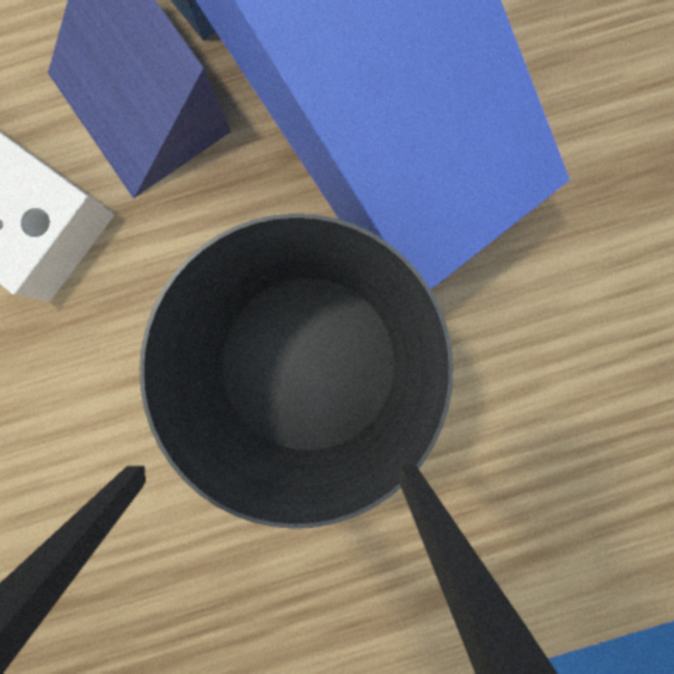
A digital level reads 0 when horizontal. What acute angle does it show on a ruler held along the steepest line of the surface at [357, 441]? 86 degrees
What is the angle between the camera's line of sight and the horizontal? 87 degrees
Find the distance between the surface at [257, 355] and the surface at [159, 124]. 13.2 cm
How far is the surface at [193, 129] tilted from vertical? 0 degrees
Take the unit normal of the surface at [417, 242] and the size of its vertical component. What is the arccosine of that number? 24 degrees
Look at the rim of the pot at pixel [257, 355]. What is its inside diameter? 10.4 cm
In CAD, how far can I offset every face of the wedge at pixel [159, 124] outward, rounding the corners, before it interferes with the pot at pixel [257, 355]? 8.8 cm
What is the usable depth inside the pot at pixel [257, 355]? 8.6 cm
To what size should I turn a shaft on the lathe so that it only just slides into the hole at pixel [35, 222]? 1.6 cm
